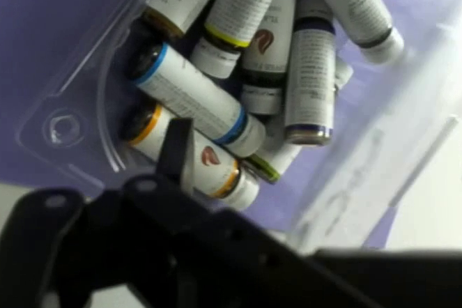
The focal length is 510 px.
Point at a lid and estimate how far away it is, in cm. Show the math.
Position in the image: (212, 60)
Opposite edges: (193, 50), (234, 68)
Size in pixels = sqrt((234 - 193)^2 + (68 - 50)^2) = 45 px
Actual size ≈ 2.1 cm
Distance from the camera = focal length * actual size / size in pixels = 510 * 2.1 / 45 = 23.8 cm
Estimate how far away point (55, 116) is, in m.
0.233
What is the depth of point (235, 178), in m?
0.260
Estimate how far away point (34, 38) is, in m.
0.225
